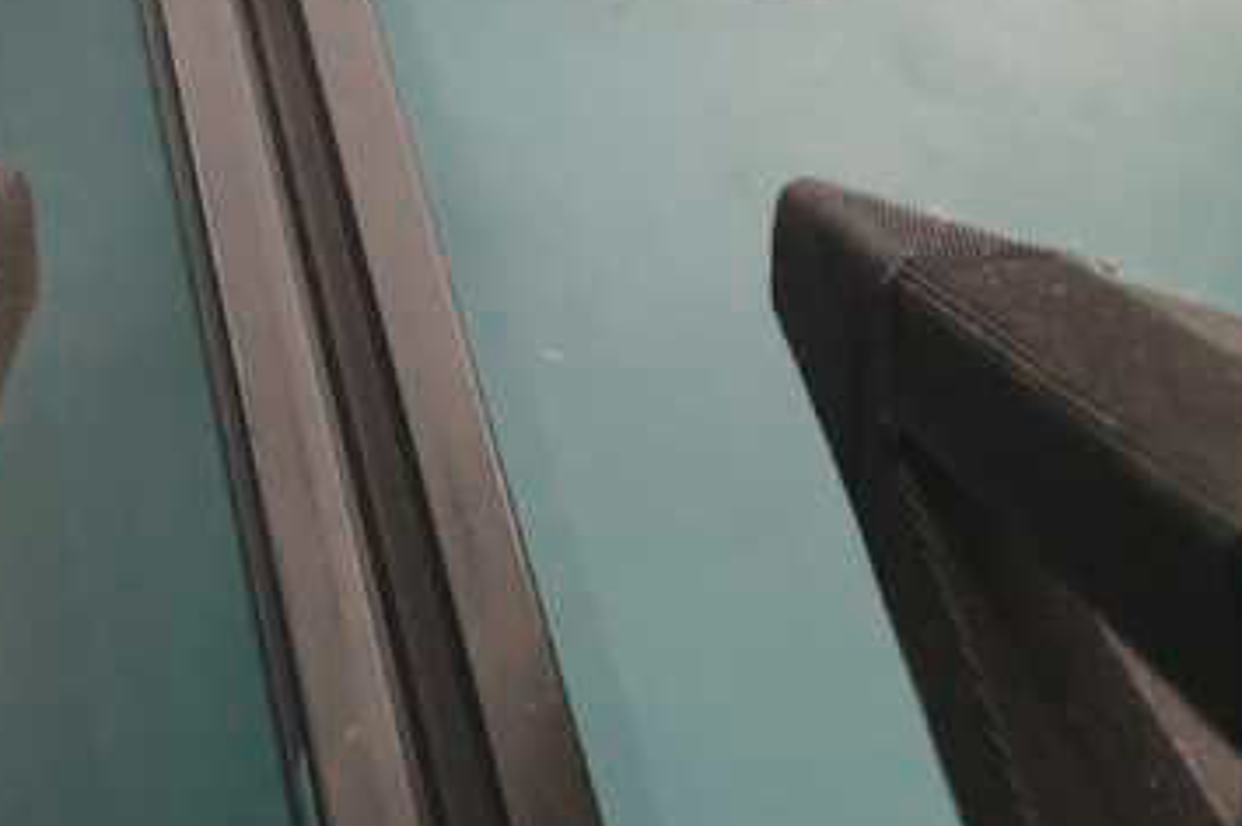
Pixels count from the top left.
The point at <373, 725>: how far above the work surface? It's 4.1 cm up.
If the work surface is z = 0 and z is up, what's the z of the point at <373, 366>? It's 3.6 cm up.
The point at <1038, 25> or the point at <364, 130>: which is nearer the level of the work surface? The point at <1038, 25> is lower.
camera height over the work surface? The camera is at 18.5 cm.
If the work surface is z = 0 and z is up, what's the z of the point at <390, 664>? It's 3.8 cm up.
